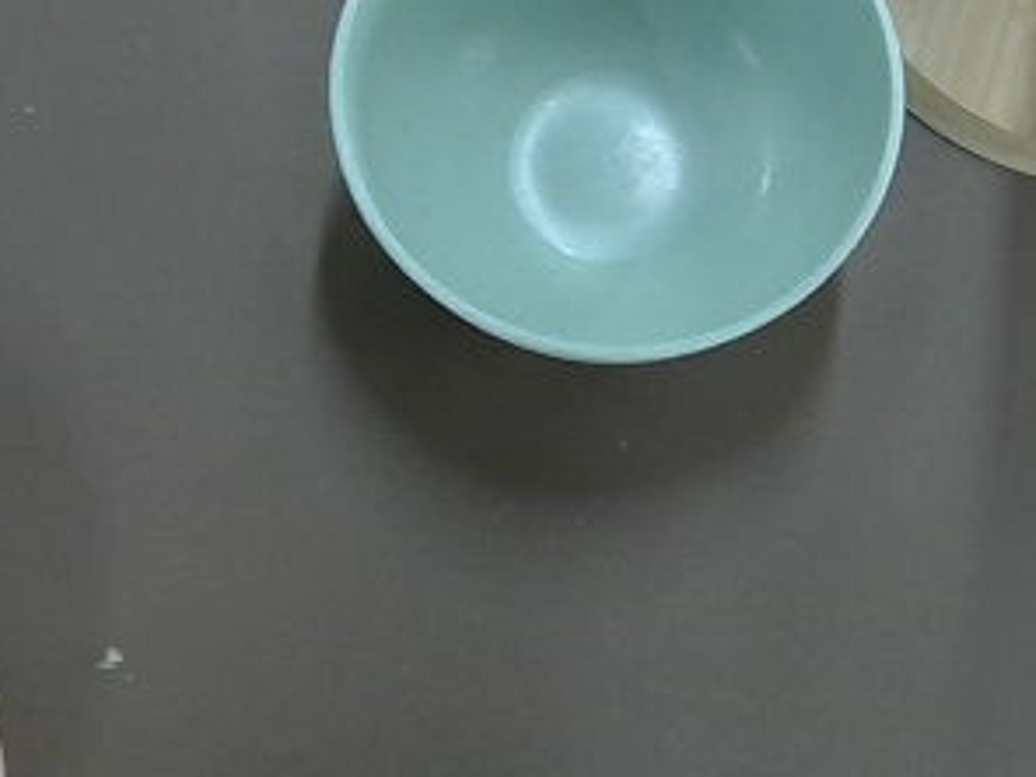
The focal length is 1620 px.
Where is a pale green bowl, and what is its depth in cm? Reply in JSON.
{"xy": [621, 89], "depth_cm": 42.6}
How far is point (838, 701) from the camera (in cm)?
39.7
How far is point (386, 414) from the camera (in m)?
0.411
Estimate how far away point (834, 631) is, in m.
0.401
